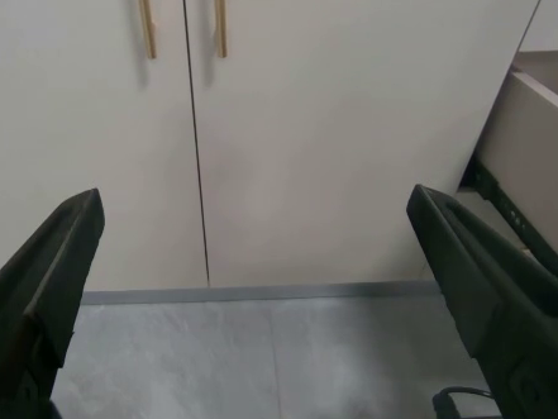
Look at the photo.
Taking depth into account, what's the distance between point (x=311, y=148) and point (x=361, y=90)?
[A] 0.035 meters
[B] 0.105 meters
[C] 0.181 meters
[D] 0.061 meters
[B] 0.105 meters
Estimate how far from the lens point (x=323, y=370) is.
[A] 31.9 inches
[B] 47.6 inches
[A] 31.9 inches
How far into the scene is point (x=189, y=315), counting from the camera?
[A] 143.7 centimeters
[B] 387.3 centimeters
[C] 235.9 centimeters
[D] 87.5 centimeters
[D] 87.5 centimeters
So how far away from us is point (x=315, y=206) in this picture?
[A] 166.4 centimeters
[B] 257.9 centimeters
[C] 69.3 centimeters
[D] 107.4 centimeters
[C] 69.3 centimeters
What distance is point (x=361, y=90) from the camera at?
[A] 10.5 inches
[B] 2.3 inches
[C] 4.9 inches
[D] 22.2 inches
[D] 22.2 inches
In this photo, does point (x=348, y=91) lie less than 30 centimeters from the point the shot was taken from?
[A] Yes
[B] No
[B] No
